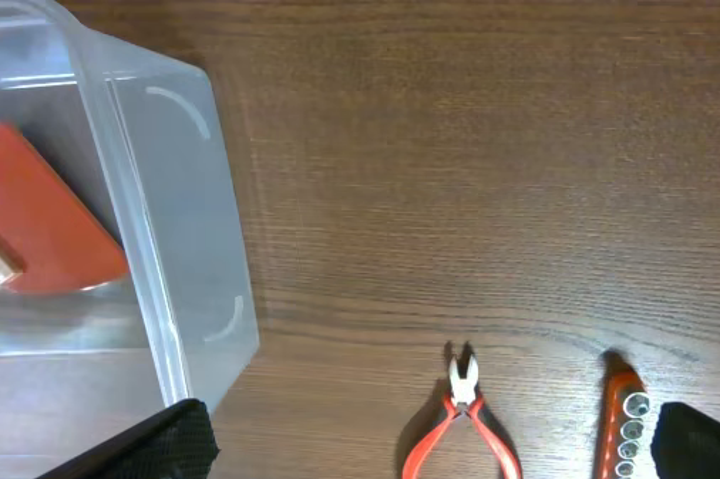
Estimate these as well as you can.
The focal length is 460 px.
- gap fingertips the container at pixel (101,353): 288mm
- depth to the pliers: 272mm
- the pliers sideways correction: right: 20mm
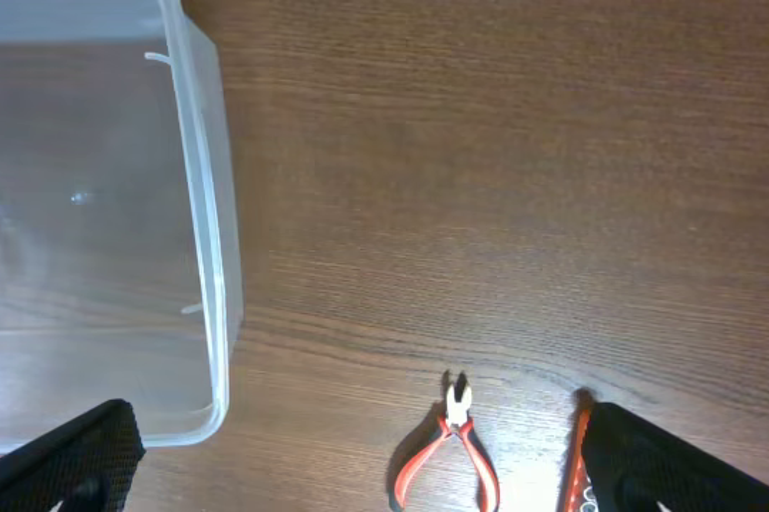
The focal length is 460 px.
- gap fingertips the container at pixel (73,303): 322mm
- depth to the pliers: 322mm
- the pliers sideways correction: right: 69mm
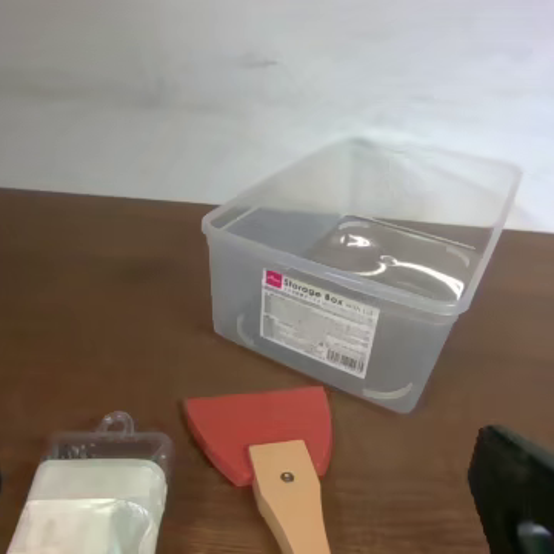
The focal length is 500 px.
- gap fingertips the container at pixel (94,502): 172mm
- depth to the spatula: 309mm
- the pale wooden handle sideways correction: right: 27mm
